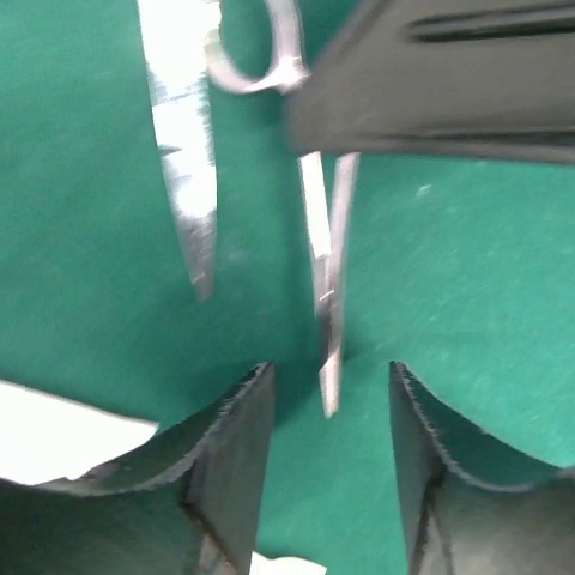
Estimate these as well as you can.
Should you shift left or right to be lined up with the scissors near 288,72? left
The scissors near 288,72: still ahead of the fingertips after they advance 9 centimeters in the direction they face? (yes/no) no
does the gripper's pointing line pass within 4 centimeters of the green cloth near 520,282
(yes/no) no
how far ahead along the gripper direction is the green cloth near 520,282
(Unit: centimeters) approximately 4.5 centimeters
